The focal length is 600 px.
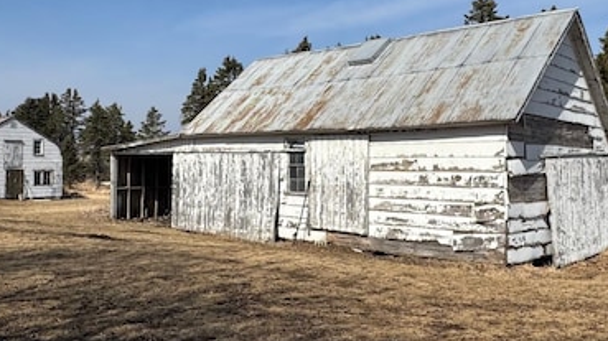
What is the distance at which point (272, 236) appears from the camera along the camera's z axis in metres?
17.9

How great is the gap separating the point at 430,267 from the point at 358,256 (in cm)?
222

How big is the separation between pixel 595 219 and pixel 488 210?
4.89 m

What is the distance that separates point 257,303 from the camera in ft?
31.2

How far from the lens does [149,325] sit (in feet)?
26.3

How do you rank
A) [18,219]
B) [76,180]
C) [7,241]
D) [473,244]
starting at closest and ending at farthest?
[473,244] < [7,241] < [18,219] < [76,180]

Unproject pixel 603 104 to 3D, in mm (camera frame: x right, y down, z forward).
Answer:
(8832, -1950, 17823)

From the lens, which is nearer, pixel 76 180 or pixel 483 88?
pixel 483 88

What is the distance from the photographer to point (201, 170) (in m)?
20.2

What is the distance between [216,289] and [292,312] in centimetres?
203

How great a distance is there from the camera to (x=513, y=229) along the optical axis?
44.6 ft

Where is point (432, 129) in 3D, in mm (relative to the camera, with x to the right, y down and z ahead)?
(3110, -1004, 14613)

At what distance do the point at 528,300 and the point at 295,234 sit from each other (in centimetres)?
814

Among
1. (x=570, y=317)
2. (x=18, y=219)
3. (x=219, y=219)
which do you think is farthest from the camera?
(x=18, y=219)

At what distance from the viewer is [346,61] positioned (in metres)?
19.6

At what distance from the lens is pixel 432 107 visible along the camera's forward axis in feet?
49.0

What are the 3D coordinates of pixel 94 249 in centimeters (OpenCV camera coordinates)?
(-529, 199, 1517)

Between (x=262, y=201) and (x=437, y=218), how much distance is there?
5838 mm

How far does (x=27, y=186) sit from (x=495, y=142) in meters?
37.0

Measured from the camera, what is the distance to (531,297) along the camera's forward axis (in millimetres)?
10750

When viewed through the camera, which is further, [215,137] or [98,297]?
[215,137]

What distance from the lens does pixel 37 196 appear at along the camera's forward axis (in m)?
42.2

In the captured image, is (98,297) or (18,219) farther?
(18,219)
